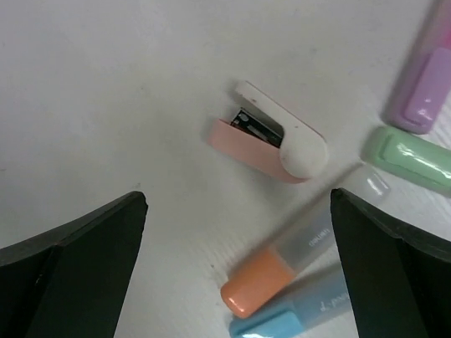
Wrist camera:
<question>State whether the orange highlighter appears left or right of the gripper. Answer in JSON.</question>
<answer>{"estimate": "right"}</answer>
